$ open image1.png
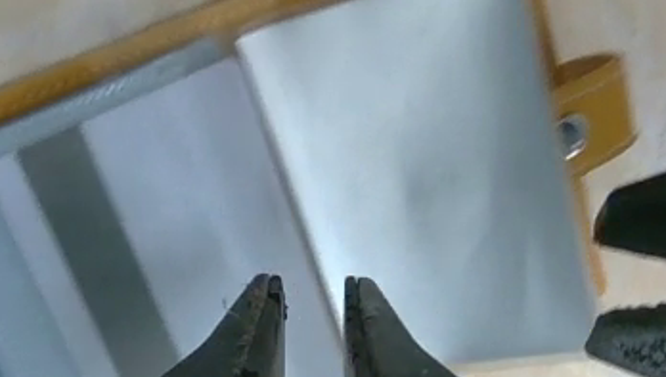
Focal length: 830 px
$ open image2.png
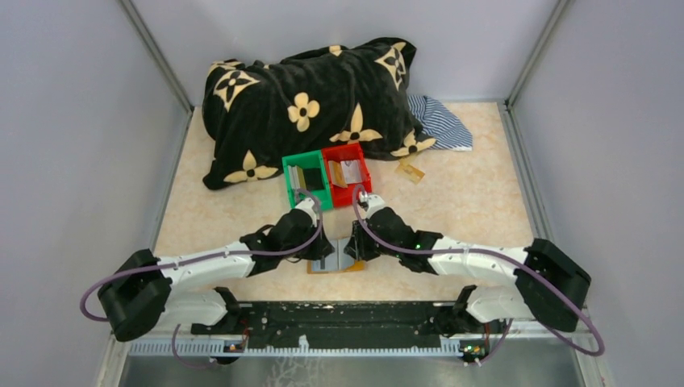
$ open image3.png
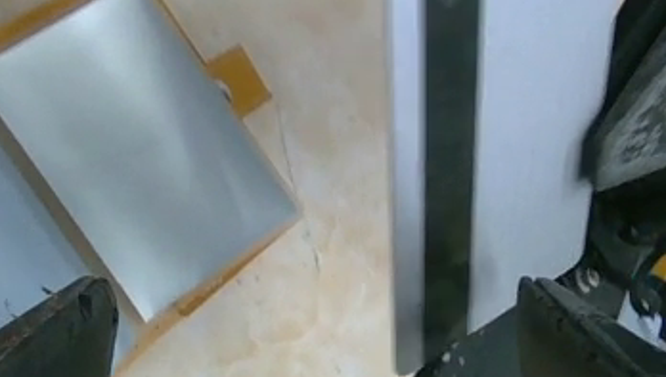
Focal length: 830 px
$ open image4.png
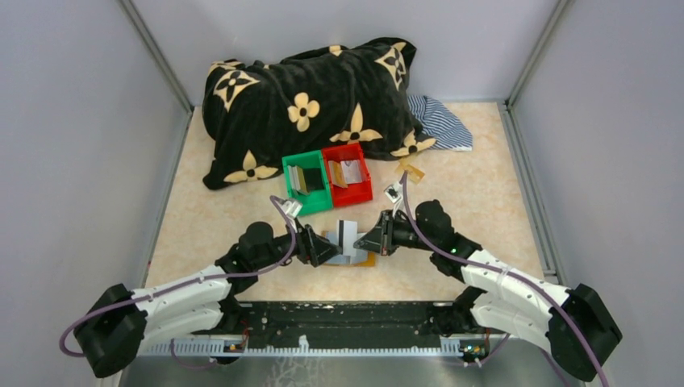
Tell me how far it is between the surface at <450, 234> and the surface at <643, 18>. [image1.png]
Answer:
4.2 in
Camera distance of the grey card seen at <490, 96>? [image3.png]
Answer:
5.4 in
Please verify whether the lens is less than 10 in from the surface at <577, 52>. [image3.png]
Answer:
yep
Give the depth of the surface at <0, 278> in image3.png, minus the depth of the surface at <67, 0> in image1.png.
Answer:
2.3 in
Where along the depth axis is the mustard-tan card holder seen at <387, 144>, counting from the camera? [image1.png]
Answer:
6.9 in
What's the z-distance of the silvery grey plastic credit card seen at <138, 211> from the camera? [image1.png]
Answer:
6.3 in
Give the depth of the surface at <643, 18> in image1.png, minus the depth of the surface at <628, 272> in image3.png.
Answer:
-8.6 in
